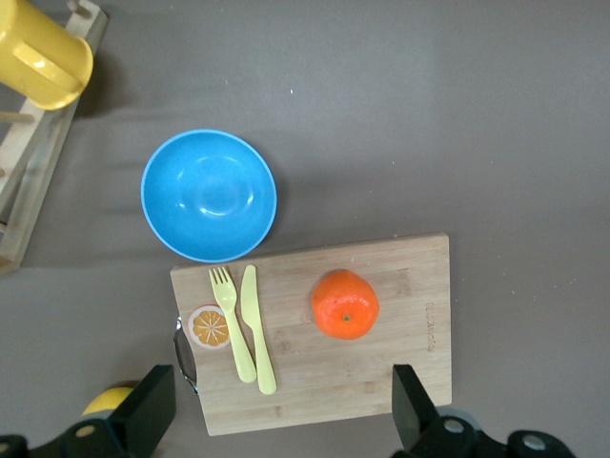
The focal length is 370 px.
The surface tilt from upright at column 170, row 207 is 42°.
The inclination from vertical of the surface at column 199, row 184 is 73°.
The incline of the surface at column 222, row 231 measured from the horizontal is 36°.
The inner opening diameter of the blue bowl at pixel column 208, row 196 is 4.9 inches.
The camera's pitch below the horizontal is 76°.
